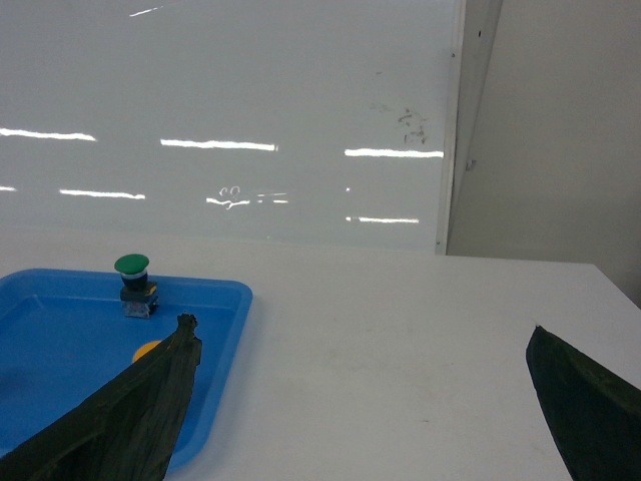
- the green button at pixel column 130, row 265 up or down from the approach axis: down
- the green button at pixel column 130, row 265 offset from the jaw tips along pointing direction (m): 0.32
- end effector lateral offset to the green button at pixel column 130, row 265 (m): 0.24 left
